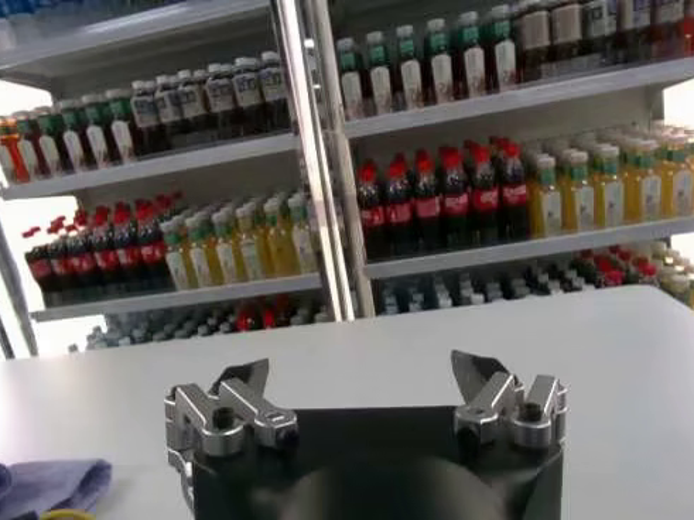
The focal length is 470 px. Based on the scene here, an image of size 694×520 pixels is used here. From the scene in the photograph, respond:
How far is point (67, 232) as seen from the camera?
4.458 ft

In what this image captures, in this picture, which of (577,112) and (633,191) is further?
(577,112)

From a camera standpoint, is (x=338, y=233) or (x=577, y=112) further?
(x=577, y=112)

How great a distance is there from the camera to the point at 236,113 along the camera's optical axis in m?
1.22

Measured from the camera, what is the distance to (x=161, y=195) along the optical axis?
1.53 metres

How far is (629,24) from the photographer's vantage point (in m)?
1.04

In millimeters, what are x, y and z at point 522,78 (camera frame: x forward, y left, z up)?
(1119, -420, 434)

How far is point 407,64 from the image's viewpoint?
1106 mm

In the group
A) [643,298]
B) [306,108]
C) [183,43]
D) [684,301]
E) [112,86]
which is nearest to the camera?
[643,298]

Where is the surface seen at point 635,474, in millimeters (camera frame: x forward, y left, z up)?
(336, -210, -156)

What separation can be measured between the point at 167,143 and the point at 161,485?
1.04 metres

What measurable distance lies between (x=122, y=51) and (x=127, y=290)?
2.190 feet

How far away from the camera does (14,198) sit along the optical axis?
4.325 feet

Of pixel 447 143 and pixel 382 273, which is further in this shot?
pixel 447 143

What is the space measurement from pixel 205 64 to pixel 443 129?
75.2 centimetres

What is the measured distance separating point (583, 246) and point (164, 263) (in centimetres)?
109.1

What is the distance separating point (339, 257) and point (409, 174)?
0.993ft

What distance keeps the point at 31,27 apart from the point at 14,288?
1305mm

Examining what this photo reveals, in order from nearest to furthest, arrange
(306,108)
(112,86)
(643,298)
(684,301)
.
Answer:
(643,298)
(306,108)
(684,301)
(112,86)

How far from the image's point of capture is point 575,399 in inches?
16.97

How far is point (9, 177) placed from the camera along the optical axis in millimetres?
1328

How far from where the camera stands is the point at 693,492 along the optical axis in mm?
314

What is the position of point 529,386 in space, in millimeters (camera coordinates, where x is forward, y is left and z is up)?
(462, -181, -126)
